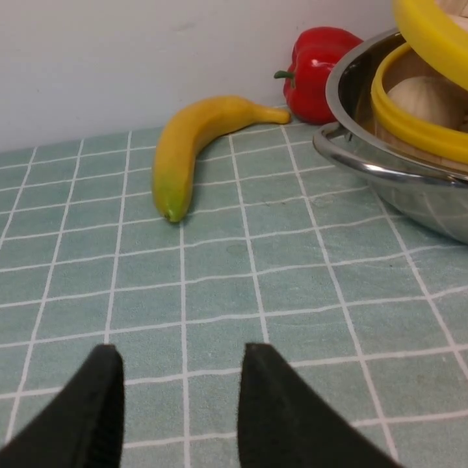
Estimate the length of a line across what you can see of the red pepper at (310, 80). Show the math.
True size ≈ 7.7 cm
Opposite edges: (297, 117), (329, 27)
Size in pixels = √((329 − 297)² + (117 − 27)²) = 96 px
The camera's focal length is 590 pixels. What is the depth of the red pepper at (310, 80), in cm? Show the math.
Distance from the camera = focal length × true size / size in pixels = 590 × 7.7 / 96 = 47.3 cm
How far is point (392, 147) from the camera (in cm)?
34.4
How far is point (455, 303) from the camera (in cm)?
32.6
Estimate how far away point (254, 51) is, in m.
0.520
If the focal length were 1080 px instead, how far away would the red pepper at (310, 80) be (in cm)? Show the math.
Distance from the camera = focal length × true size / size in pixels = 1080 × 7.7 / 96 = 86.6 cm
